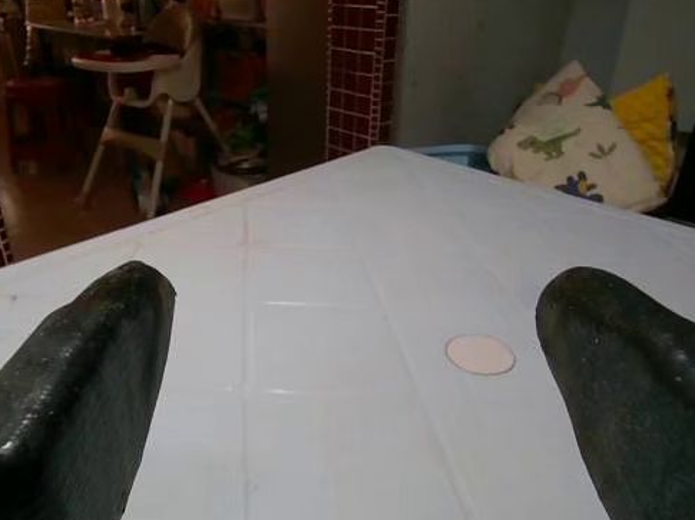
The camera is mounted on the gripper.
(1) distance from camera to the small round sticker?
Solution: 16.5 inches
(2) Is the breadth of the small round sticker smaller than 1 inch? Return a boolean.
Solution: false
